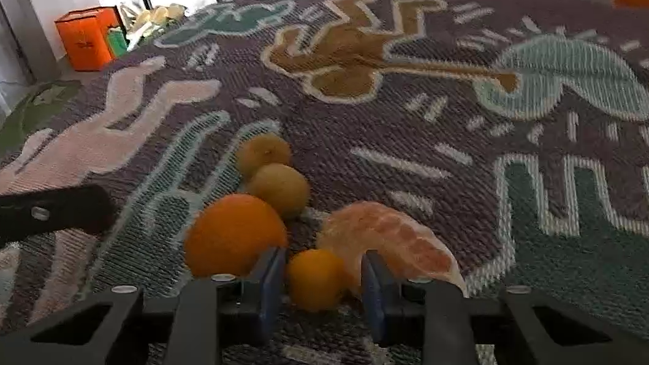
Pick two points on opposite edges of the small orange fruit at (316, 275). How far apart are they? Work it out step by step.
Actual size ≈ 2.5 cm
Opposite edges: (314, 248), (320, 312)
Apparent size = √((320 − 314)² + (312 − 248)²) = 64 px
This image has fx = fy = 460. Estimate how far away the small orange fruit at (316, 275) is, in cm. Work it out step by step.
Depth = focal length × actual size / apparent size = 460 × 2.5 / 64 = 18.0 cm
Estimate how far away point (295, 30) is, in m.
0.381
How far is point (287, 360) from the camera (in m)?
0.159
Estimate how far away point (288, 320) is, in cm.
17.3
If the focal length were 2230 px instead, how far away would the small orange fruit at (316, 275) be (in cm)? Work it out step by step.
Depth = focal length × actual size / apparent size = 2230 × 2.5 / 64 = 87.1 cm
